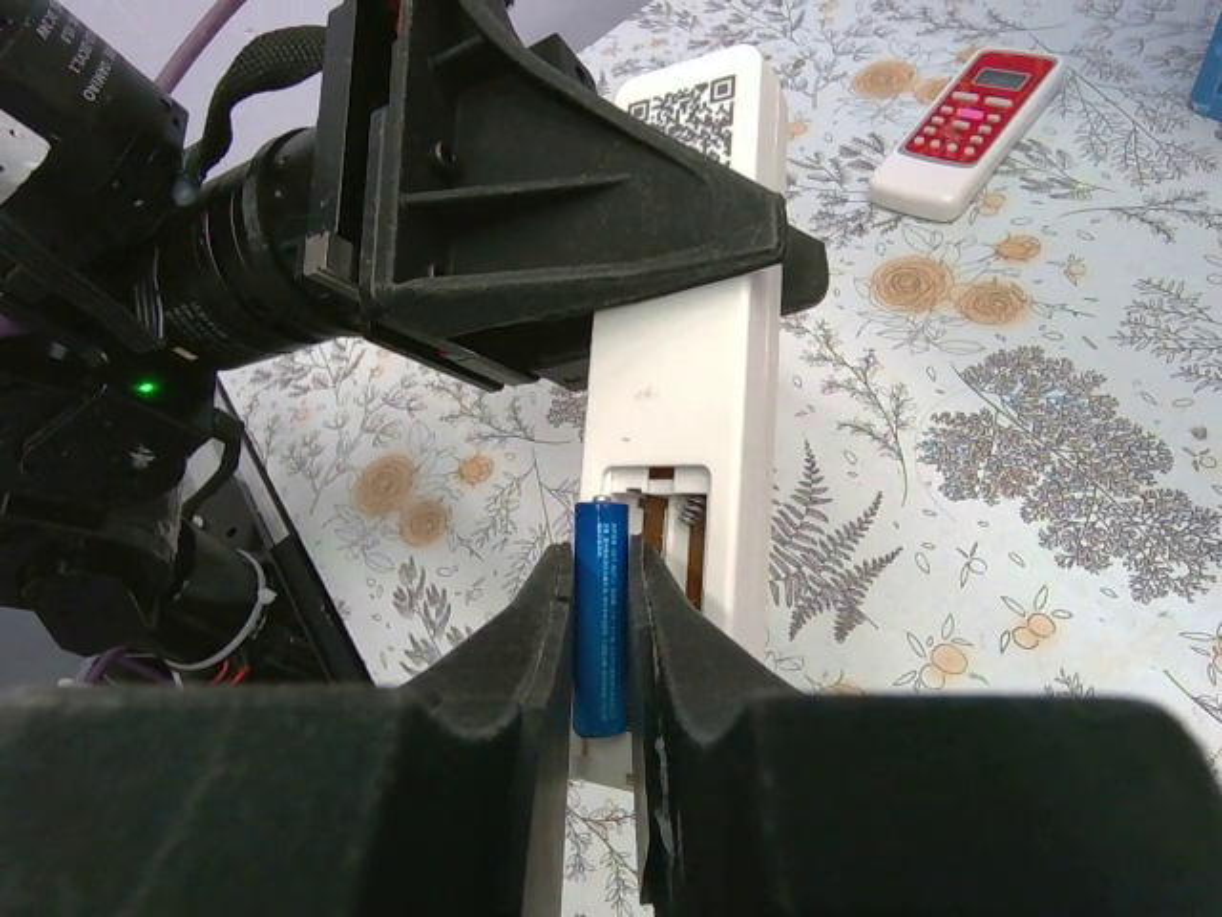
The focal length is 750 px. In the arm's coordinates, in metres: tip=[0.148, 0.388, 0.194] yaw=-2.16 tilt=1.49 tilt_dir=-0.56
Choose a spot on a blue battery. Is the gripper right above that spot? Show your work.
Blue battery: pixel (600, 526)
Where the gripper would land: (604, 563)
Error right in the picture: about 0.003 m
Error up in the picture: about -0.001 m
Picture right, in the arm's axes = (cos(yaw), sin(yaw)) = (cos(-2.16), sin(-2.16)) = (-0.556, -0.831)
Picture up, in the arm's axes = (-sin(yaw), cos(yaw)) = (0.831, -0.556)
Move = error right * picture right + error up * picture up = 0.003 * (-0.556, -0.831) + (-0.001) * (0.831, -0.556) = (-0.002, -0.002) m
Goal = tip + move = (0.148, 0.388) + (-0.002, -0.002) = (0.146, 0.386) m
Length of the move = sqrt((-0.002)^2 + (-0.002)^2) = 0.003 m
Lined up (within 0.02 m)? 0.003 < 0.02, so yes
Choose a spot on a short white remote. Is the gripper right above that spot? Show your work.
Short white remote: pixel (930, 176)
Where the gripper would land: (604, 563)
Error right in the picture: about 0.133 m
Error up in the picture: about 0.289 m
Picture right, in the arm's axes = (cos(yaw), sin(yaw)) = (cos(-2.16), sin(-2.16)) = (-0.556, -0.831)
Picture up, in the arm's axes = (-sin(yaw), cos(yaw)) = (0.831, -0.556)
Move = error right * picture right + error up * picture up = 0.133 * (-0.556, -0.831) + 0.289 * (0.831, -0.556) = (0.166, -0.271) m
Goal = tip + move = (0.148, 0.388) + (0.166, -0.271) = (0.314, 0.117) m
Length of the move = sqrt(0.166^2 + (-0.271)^2) = 0.318 m
Lined up (within 0.02 m)? 0.318 >= 0.02, so no
